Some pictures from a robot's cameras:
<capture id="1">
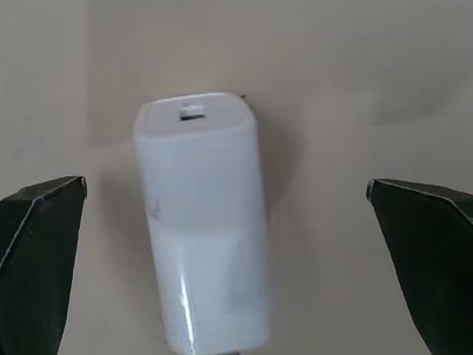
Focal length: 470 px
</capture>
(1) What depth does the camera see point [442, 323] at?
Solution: Close to 83 mm.
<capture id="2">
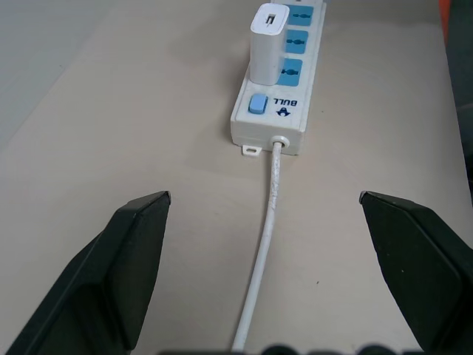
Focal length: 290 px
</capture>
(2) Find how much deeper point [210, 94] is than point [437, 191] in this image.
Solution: Point [210, 94] is 59 mm farther back.
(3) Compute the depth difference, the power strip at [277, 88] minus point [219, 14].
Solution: Looks like -106 mm.
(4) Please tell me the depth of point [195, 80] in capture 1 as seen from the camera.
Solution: Its depth is about 119 mm.
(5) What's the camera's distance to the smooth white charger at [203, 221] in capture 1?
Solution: It's 99 mm away.
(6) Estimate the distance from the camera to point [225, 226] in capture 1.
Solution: It's roughly 101 mm from the lens.
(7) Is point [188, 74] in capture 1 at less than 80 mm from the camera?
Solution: no
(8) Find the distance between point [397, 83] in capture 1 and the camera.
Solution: The camera is 126 mm from point [397, 83] in capture 1.
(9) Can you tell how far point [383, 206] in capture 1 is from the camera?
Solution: I'd say 102 mm.
